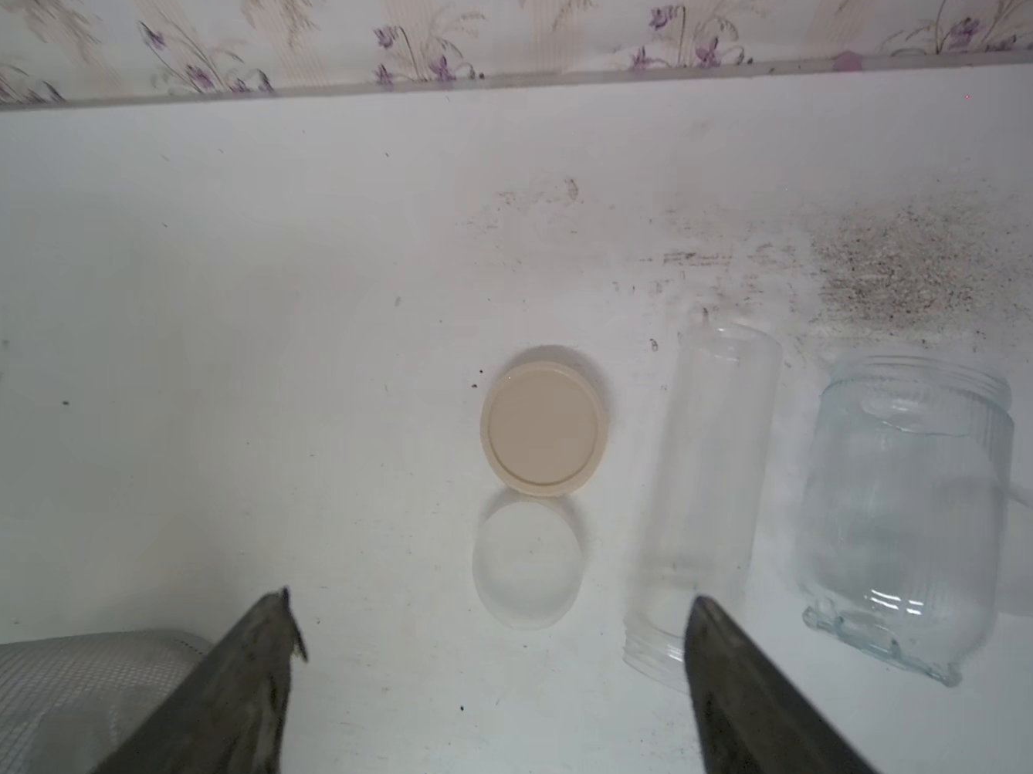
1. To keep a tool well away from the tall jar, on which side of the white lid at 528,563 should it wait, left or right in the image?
left
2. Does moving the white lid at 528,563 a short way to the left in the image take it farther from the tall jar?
yes
